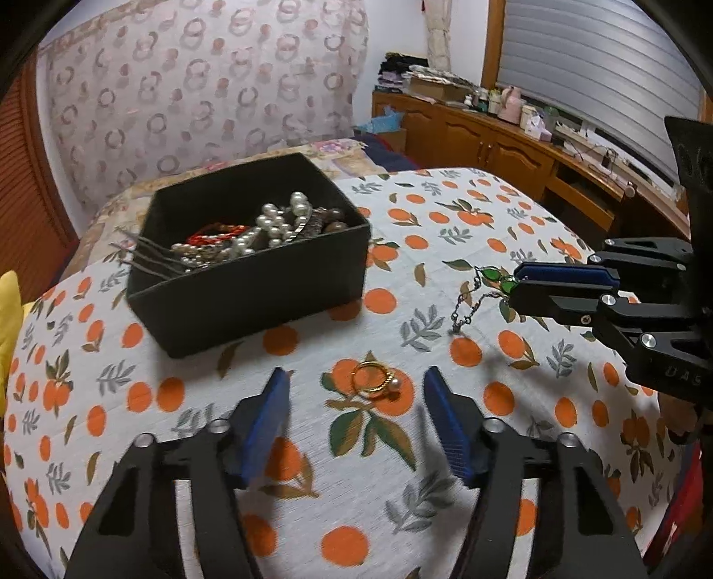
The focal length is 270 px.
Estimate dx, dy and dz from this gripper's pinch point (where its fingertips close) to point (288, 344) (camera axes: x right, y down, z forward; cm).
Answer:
(-3.8, -1.1, 2.0)

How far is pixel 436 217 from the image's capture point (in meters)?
0.25

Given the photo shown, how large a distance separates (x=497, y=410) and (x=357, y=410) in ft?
0.26

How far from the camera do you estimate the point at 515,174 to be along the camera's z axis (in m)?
1.08

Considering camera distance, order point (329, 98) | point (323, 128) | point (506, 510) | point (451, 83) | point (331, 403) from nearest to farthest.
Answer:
point (506, 510), point (331, 403), point (451, 83), point (329, 98), point (323, 128)

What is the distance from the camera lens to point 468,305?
177mm

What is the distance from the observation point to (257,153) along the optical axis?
67.07 inches

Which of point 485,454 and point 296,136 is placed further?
point 296,136

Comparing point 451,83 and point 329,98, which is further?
point 329,98

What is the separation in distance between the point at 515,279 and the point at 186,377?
186mm

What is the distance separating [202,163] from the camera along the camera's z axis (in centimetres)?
153.4

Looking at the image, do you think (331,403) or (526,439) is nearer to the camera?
(526,439)

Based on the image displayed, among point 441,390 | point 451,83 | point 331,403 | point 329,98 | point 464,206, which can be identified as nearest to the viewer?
point 441,390

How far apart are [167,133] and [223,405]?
6.566ft

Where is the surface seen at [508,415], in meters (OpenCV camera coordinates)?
(0.085, 0.062, 0.126)

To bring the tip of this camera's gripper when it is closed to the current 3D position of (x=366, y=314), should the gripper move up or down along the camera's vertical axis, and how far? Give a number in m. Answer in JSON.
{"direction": "up", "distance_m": 0.028}

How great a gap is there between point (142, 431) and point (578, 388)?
10.66 inches

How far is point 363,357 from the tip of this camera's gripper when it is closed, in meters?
0.02

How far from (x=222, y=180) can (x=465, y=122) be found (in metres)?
1.54

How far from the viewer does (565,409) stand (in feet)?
0.41

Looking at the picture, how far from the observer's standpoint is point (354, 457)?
112mm

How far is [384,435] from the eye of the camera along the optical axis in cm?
12.0

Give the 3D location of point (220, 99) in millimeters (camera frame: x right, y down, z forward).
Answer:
(-893, -1349, 1271)

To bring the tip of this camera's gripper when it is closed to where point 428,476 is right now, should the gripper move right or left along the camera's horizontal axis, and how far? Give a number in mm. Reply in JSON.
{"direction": "right", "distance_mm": 34}

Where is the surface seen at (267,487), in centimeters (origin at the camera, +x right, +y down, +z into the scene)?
(-4.0, 8.3, 9.9)

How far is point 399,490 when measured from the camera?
10.2 cm

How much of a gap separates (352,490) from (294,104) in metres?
2.13
